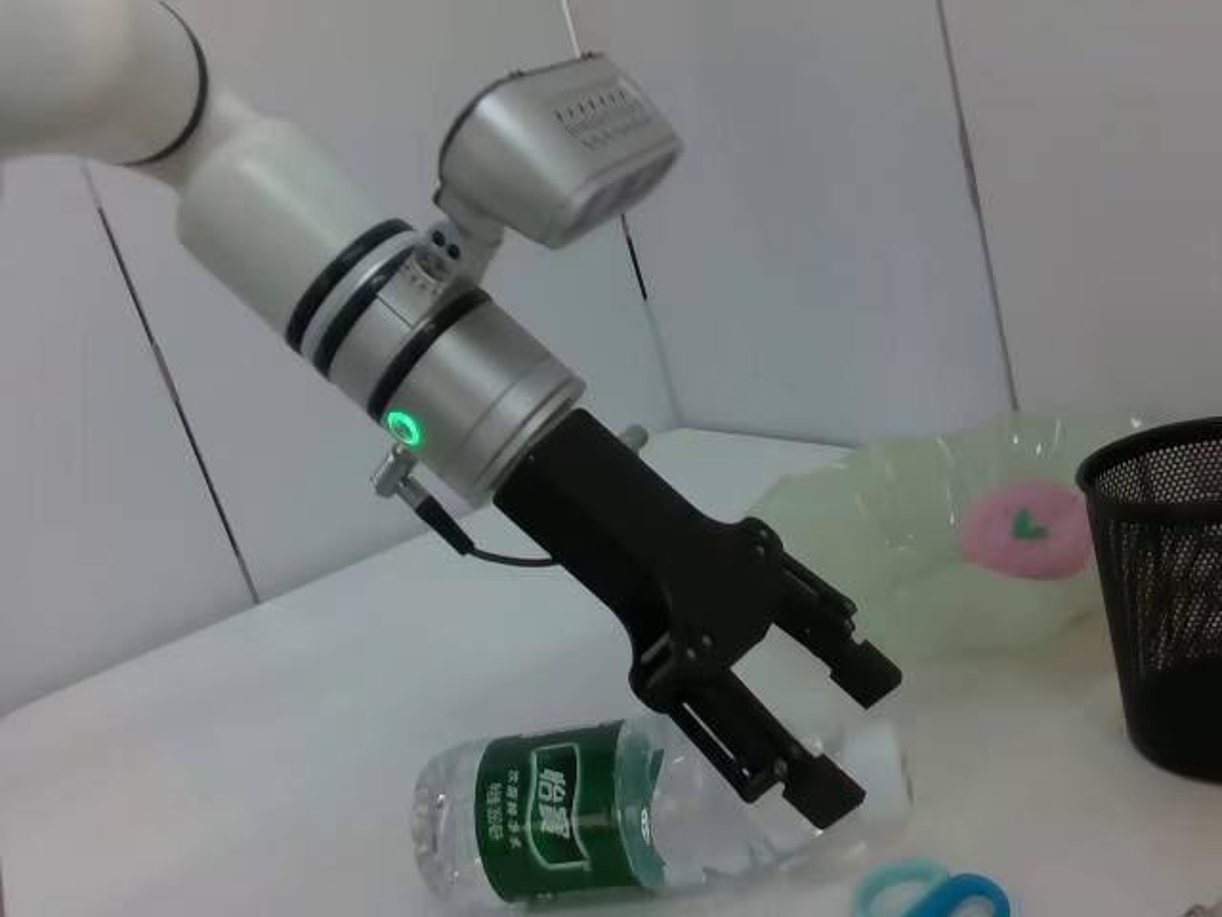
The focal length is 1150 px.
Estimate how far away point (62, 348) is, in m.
0.84
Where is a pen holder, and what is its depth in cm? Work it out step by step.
Position in the image: (1177, 629)
Edges: (1150, 430), (1150, 759)
Span in pixels = 759 - 430 = 329 px
True span ≈ 11.7 cm
Depth = focal length × true span / span in pixels = 1150 × 11.7 / 329 = 40.9 cm
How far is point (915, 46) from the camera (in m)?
0.68
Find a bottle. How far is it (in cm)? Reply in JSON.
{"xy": [613, 807], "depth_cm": 39.8}
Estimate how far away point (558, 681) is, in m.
0.61
